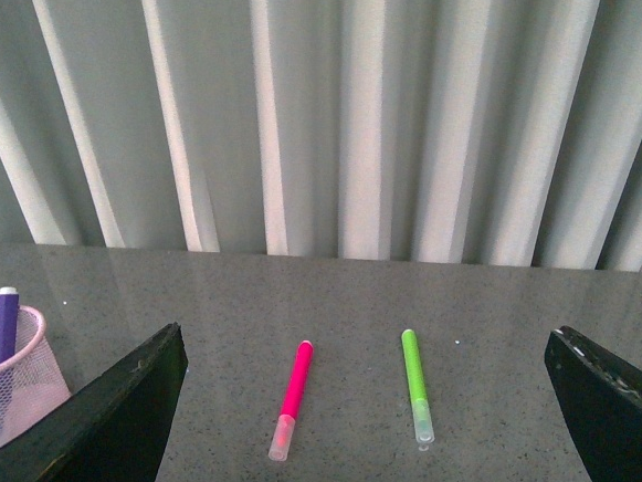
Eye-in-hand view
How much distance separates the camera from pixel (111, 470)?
7.3 cm.
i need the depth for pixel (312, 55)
54.0 cm.
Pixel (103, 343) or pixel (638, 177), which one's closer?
Pixel (103, 343).
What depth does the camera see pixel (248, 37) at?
52.9 cm.
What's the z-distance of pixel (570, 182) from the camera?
58.2 cm.
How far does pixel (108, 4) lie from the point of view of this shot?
51.8 cm.
